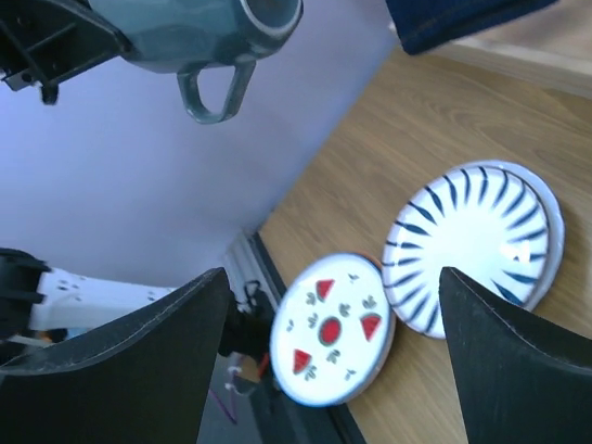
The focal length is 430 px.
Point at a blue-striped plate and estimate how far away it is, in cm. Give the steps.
Pixel: (478, 220)
Opposite edges: (383, 274), (550, 220)
Size in pixels = √((550 - 383)² + (274 - 220)²) = 176 px
Physical size ≈ 20.2 cm
Depth = focal length × physical size / size in pixels = 430 × 20.2 / 176 = 49.4 cm
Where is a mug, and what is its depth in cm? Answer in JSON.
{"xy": [191, 14], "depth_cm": 22.9}
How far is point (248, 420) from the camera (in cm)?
66.6
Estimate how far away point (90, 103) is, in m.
0.69
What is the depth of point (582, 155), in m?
0.46
